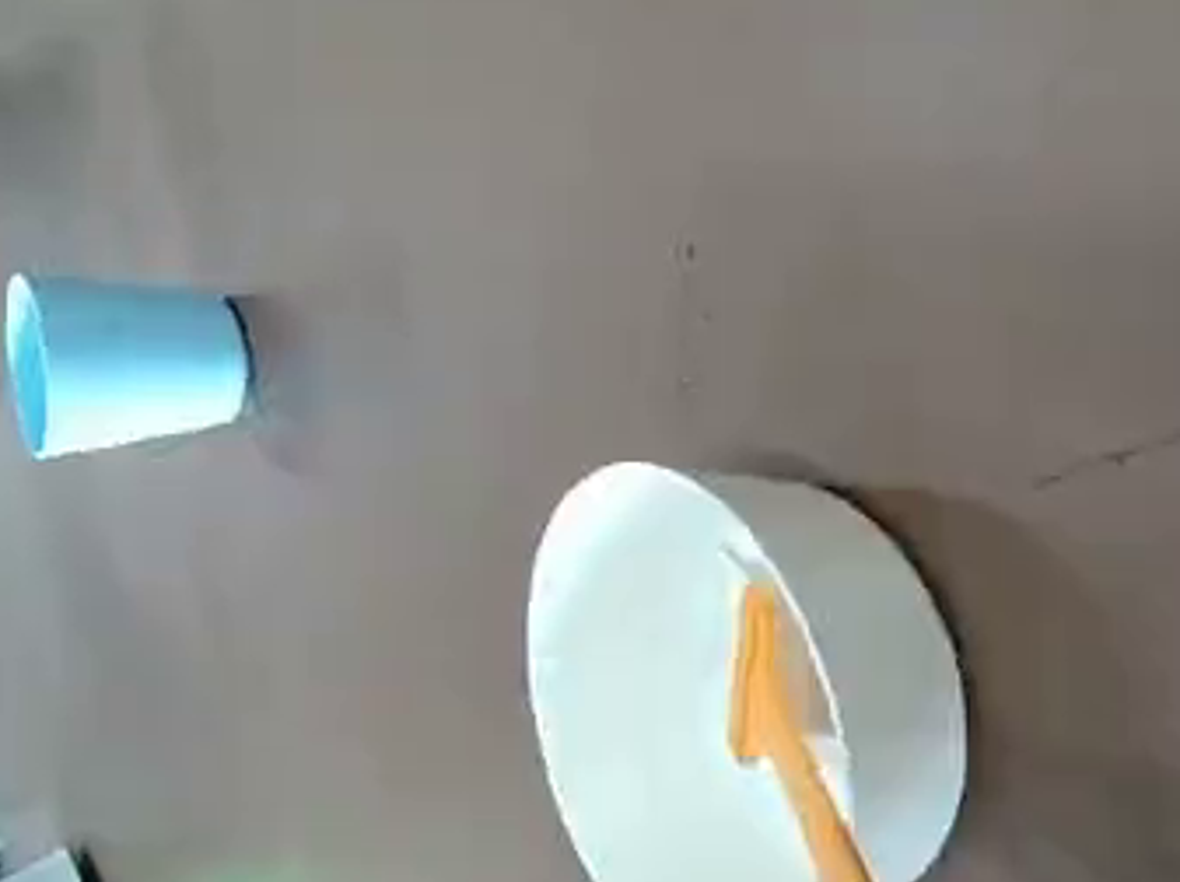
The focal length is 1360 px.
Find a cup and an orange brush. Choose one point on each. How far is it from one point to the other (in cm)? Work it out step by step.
Cup: pixel (110, 362), depth ≈ 54.5 cm
Orange brush: pixel (765, 722), depth ≈ 30.5 cm
Difference in the image plane ≈ 28.7 cm
Depth difference = 54.5 - 30.5 = 24.0 cm
Straight-line distance = √(difference in the image plane² + depth difference²) = √(28.7² + 24.0²) = 37.4 cm
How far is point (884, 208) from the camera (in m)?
0.28
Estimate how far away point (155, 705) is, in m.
0.84
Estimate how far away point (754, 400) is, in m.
0.33
